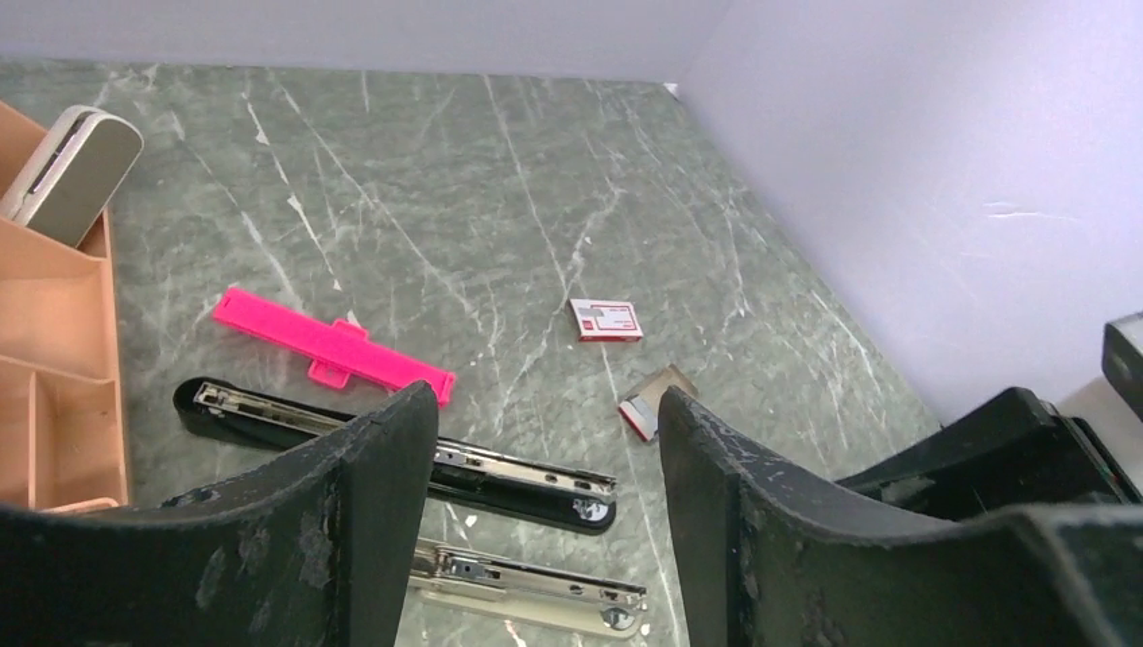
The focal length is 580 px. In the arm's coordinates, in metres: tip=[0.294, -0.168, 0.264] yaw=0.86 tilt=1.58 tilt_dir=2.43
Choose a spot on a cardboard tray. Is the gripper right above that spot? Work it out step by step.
Cardboard tray: at (61, 384)
Where the gripper would land: (365, 614)
Offset right in the picture ≈ -0.172 m
Offset up in the picture ≈ 0.074 m
Picture right, in the arm's axes = (cos(yaw), sin(yaw)) = (cos(0.86), sin(0.86)) = (0.652, 0.758)
Picture up, in the arm's axes = (-sin(yaw), cos(yaw)) = (-0.758, 0.652)
Move = offset right × picture right + offset up × picture up = -0.172 × (0.652, 0.758) + 0.074 × (-0.758, 0.652) = (-0.168, -0.082) m
Goal = tip + move = (0.294, -0.168) + (-0.168, -0.082) = (0.126, -0.250) m
Length of the move = √((-0.168)² + (-0.082)²) = 0.187 m
Lined up (within 0.02 m)? 0.187 ≥ 0.02, so no
